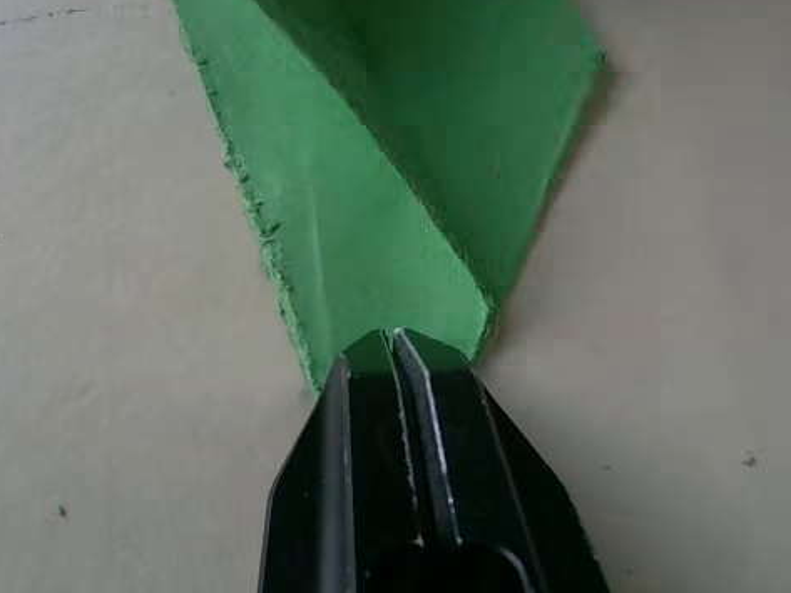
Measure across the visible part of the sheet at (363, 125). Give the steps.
Physical size: about 7.5 cm
Opposite edges: (233, 173), (597, 41)
Apparent size = sqrt((597 - 233)^2 + (173 - 41)^2) = 387 px
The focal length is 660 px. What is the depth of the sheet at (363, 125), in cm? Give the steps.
Distance from the camera = focal length * physical size / apparent size = 660 * 7.5 / 387 = 12.8 cm
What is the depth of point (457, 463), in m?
0.065
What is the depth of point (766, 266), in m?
0.105
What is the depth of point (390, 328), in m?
0.106
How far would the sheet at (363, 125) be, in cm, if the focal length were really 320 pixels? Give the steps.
Distance from the camera = focal length * physical size / apparent size = 320 * 7.5 / 387 = 6.2 cm
